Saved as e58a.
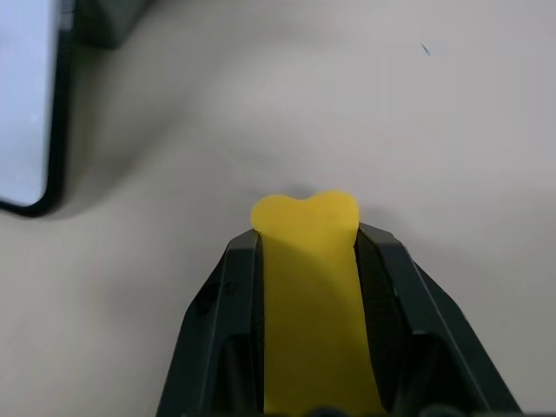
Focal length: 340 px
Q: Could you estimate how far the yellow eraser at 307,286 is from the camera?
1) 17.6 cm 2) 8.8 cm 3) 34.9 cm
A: 2) 8.8 cm
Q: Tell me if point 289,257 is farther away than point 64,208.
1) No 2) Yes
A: 1) No
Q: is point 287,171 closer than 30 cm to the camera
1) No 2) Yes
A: 2) Yes
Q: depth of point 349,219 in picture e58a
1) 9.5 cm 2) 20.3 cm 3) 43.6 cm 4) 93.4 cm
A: 1) 9.5 cm
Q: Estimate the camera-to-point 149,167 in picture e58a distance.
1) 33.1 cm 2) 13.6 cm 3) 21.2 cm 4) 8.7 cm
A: 2) 13.6 cm
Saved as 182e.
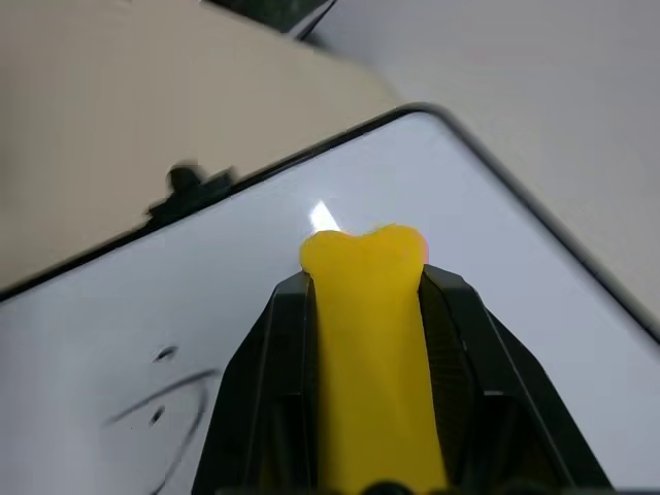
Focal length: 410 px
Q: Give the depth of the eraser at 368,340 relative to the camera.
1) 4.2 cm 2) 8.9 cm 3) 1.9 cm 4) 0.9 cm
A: 2) 8.9 cm
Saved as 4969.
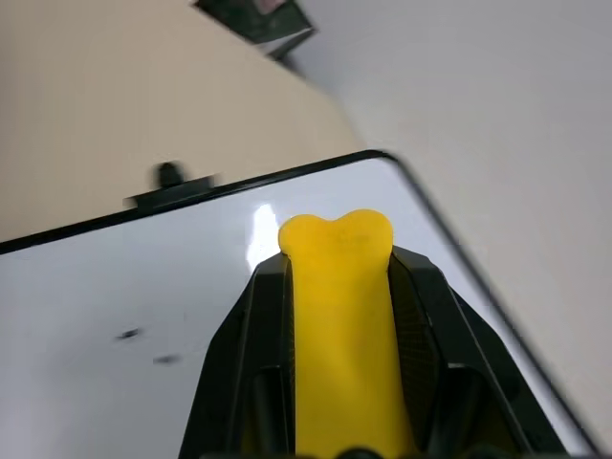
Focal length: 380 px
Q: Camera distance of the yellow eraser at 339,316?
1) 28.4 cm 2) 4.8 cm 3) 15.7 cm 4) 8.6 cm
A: 4) 8.6 cm
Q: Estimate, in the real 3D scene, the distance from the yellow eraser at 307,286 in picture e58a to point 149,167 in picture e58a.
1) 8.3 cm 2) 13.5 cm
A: 1) 8.3 cm
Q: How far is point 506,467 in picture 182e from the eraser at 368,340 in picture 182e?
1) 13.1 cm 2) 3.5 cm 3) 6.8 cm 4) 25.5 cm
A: 2) 3.5 cm
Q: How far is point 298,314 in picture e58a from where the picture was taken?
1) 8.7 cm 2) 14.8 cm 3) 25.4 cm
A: 1) 8.7 cm
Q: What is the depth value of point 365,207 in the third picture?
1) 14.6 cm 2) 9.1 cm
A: 1) 14.6 cm
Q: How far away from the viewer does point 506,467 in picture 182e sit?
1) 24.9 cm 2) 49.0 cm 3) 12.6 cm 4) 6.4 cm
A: 4) 6.4 cm
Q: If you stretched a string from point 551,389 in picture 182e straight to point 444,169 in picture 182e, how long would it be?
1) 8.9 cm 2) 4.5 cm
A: 1) 8.9 cm
